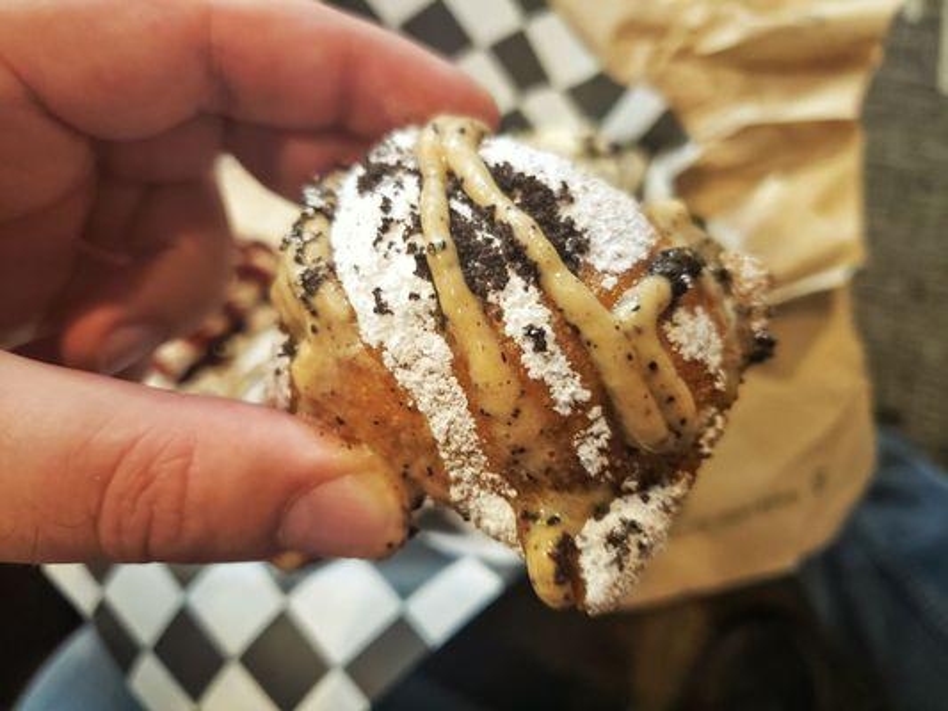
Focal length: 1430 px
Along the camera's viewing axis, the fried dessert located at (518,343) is eighteen centimetres out.
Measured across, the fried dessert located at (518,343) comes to six centimetres.
